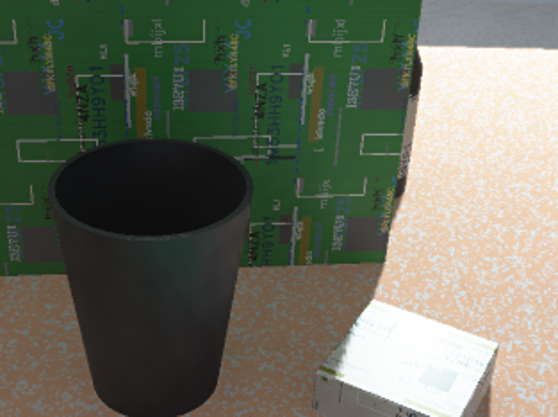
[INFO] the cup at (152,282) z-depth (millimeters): 363
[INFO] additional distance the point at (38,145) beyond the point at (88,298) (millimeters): 85
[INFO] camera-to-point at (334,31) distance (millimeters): 455
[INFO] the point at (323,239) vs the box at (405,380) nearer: box at (405,380)
